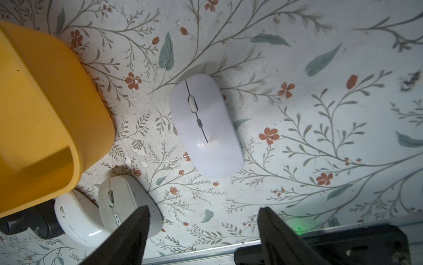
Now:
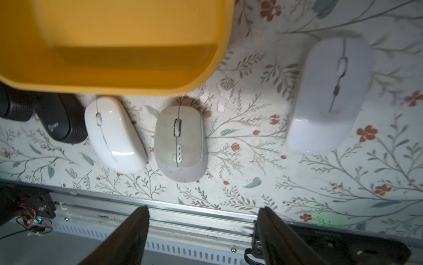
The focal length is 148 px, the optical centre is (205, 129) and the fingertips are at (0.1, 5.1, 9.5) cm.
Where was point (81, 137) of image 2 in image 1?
[61, 228]
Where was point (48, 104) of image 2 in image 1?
[28, 214]
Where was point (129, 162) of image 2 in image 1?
[97, 238]
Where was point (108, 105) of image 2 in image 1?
[66, 197]
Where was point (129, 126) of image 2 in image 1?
[87, 208]
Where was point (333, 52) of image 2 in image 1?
[183, 94]
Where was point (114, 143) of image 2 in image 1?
[80, 228]
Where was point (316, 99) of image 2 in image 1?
[192, 135]
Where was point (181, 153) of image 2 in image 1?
[120, 220]
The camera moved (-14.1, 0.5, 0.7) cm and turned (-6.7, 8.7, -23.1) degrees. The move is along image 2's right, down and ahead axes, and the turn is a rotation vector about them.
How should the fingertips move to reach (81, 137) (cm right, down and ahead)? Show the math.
Same point in image 1: (61, 228)
Lens distortion: small
With the camera's turn undone = (61, 228) rotated by (6.7, -8.7, 23.1) degrees = (-11, 145)
Shift in x = -11 - 81 = -92 px
Pixels from centre = -11 - 205 = -216 px
Depth = (focal length · move right - pixels from centre · move ahead) / shift = (148 · (-14.1) - (-216) · 0.7) / (-92) = (-2086.8 - (-151.2)) / (-92) = -1935.6 / (-92) = 21.0 cm
Right of the camera ≈ -17.5 cm
Down from the camera ≈ 1.0 cm
Offset = (right, down, depth) - fingertips = (-17.5, 1.0, 21.0) - (0.1, 5.1, 9.5) = (-17.6, -4.1, 11.5) cm
Would the fingertips close on that exact spot? no
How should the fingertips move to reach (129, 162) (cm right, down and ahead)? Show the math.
Same point in image 1: (97, 238)
Lens distortion: small
With the camera's turn undone = (97, 238) rotated by (6.7, -8.7, 23.1) degrees = (31, 169)
Shift in x = 31 - 129 = -98 px
Pixels from centre = 31 - 205 = -174 px
Depth = (focal length · move right - pixels from centre · move ahead) / shift = (148 · (-14.1) - (-174) · 0.7) / (-98) = (-2086.8 - (-121.8)) / (-98) = -1965 / (-98) = 20.1 cm
Right of the camera ≈ -10.2 cm
Down from the camera ≈ 4.1 cm
Offset = (right, down, depth) - fingertips = (-10.2, 4.1, 20.1) - (0.1, 5.1, 9.5) = (-10.3, -1.0, 10.6) cm
Would the fingertips close on that exact spot? no
